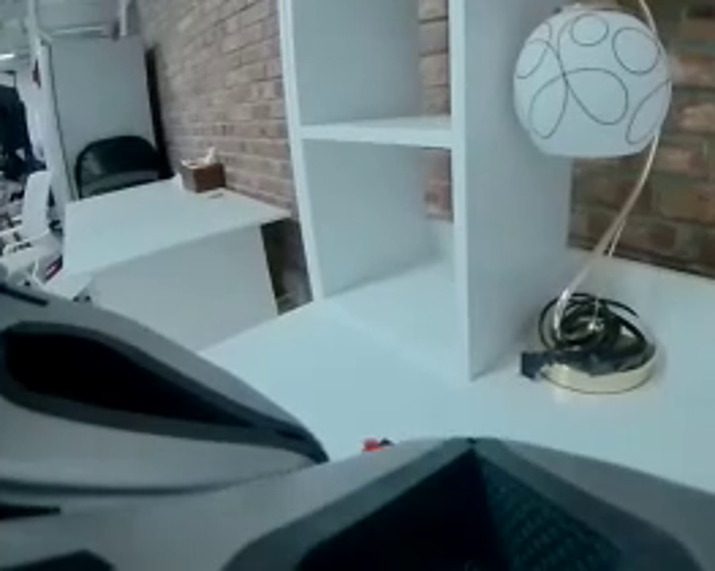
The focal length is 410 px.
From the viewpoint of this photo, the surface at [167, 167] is 2.36 metres away.
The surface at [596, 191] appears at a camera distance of 0.52 metres.
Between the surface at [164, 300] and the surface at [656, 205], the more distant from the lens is the surface at [164, 300].
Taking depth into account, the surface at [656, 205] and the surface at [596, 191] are 0.09 metres apart.
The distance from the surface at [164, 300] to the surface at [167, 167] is 1.54 metres.
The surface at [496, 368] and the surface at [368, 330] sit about 0.18 metres from each other.
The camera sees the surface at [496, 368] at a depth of 0.43 metres.
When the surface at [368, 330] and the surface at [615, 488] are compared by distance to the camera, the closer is the surface at [615, 488].
